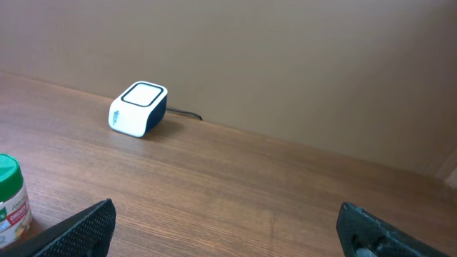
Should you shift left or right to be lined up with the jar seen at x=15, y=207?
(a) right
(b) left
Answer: b
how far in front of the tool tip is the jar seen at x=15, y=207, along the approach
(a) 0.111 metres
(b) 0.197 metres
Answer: a
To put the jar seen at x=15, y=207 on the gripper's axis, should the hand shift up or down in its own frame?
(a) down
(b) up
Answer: a
